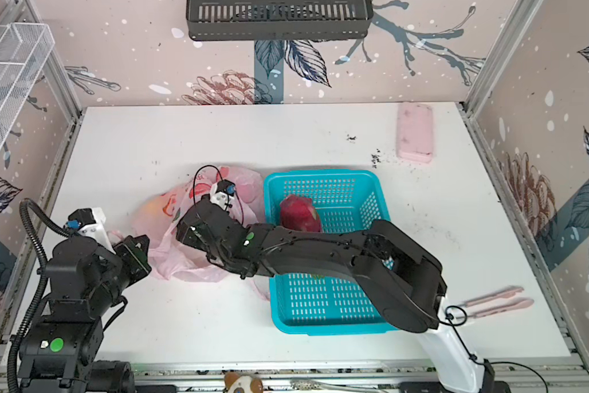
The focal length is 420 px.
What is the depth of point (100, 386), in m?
0.64
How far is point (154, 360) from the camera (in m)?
0.80
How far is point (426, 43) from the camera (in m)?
1.15
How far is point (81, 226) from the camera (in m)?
0.65
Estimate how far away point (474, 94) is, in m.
1.24
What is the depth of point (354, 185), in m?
0.98
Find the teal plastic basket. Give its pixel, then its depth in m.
(305, 302), 0.871 m
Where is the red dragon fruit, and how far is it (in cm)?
(297, 213), 91.8 cm
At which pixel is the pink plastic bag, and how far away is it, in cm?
(154, 220), 93.2 cm
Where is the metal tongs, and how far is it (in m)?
(322, 385), 0.770 m
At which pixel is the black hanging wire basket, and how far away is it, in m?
(218, 8), 0.973 m
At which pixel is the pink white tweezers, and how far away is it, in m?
(496, 296), 0.859 m
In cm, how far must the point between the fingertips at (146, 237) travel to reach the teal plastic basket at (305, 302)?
36.1
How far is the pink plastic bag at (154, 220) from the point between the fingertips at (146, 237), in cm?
17.4
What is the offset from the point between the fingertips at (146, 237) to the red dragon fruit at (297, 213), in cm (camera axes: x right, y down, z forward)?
29.3, -1.8, 15.9
